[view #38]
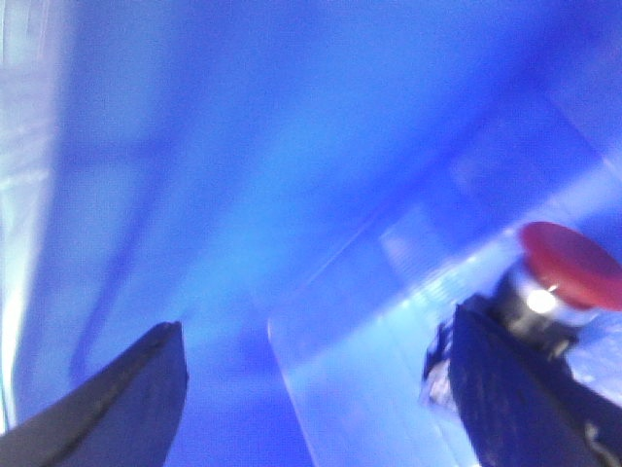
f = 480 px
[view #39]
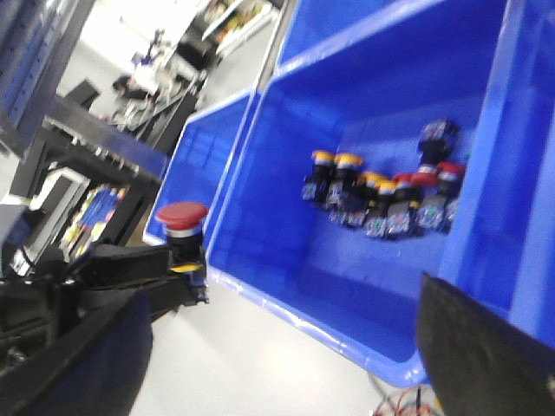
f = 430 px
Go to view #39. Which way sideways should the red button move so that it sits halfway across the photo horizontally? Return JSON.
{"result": "right"}
